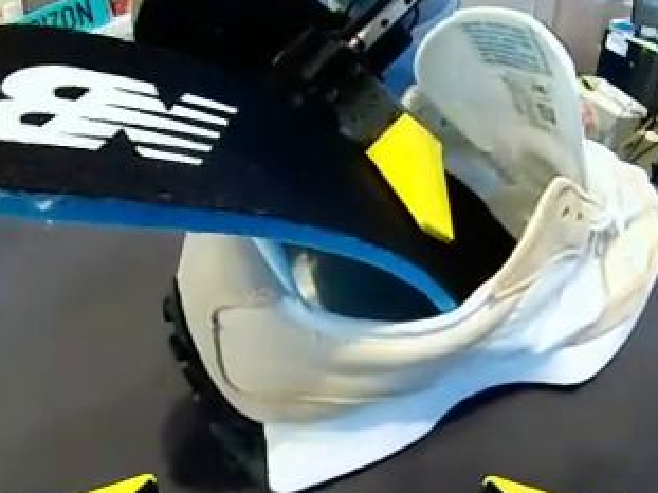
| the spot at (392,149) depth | 0.148 meters |
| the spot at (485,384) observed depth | 0.178 meters |
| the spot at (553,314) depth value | 0.166 meters |
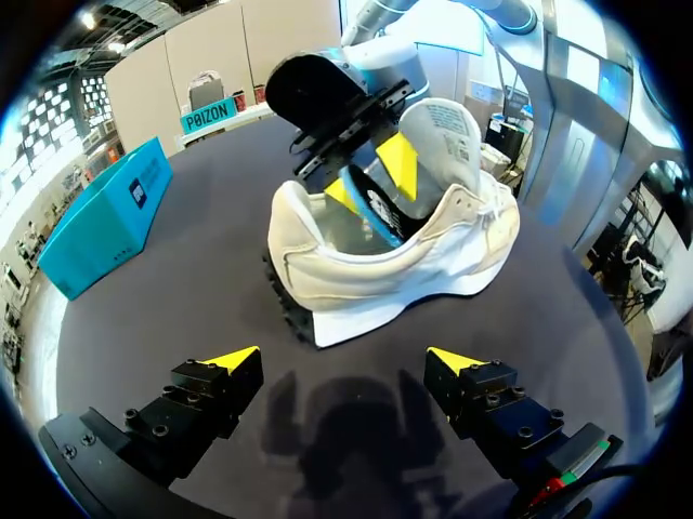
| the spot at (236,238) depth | 0.281 meters |
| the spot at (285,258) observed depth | 0.129 meters |
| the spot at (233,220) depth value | 0.308 meters |
